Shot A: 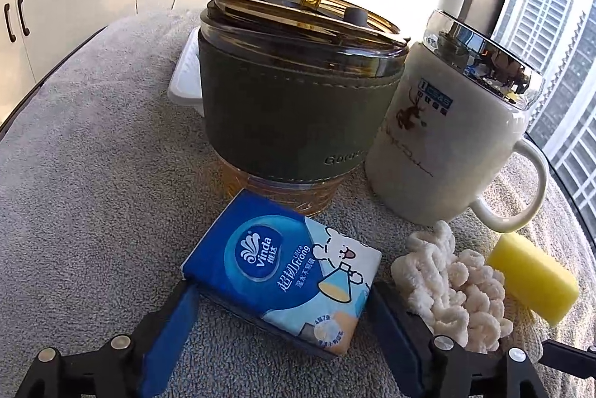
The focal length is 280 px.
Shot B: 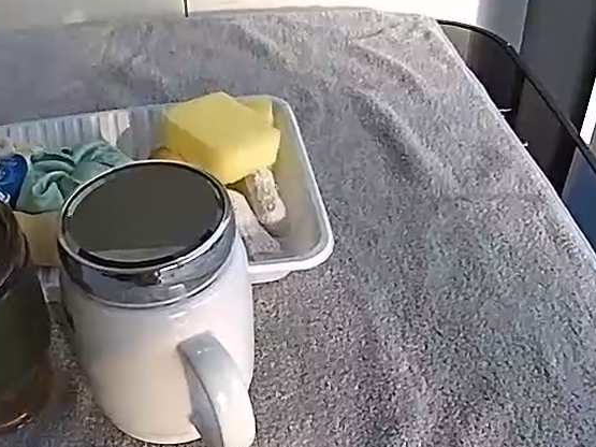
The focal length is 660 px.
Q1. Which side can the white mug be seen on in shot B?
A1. Left.

